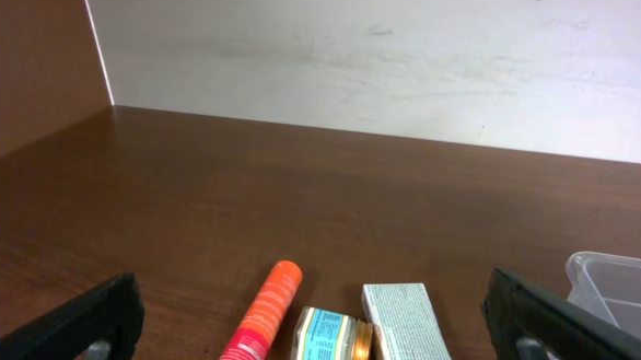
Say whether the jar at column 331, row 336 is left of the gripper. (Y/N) N.
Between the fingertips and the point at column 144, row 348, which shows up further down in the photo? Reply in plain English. In the photo, the point at column 144, row 348 appears further down.
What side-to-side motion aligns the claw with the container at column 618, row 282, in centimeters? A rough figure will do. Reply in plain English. To line the gripper up with the container at column 618, row 282, it needs to move 24 cm to the right.
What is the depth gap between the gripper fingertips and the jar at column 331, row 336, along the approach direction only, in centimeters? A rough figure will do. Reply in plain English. In the pointing direction, the distance still to close between the jaws and the jar at column 331, row 336 is 9 cm.
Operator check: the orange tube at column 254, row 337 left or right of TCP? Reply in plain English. From the hand's current position, the orange tube at column 254, row 337 is to the left.
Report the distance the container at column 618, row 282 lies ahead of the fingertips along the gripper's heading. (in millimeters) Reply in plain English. Counting only the direction the gripper points, the container at column 618, row 282 is ahead of the jaw tips by 137 mm.
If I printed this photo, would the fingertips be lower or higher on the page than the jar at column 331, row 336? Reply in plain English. In the photo, the fingertips appear higher than the jar at column 331, row 336.
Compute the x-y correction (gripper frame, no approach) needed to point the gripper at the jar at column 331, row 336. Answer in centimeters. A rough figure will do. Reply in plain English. To line the gripper up with the jar at column 331, row 336 in its own frame, it should move 1 cm to the right and 14 cm down.
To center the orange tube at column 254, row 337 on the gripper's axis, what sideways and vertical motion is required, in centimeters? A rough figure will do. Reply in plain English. To line the gripper up with the orange tube at column 254, row 337 in its own frame, it should move 4 cm to the left and 14 cm down.
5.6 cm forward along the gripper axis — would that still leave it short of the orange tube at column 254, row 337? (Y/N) Y.
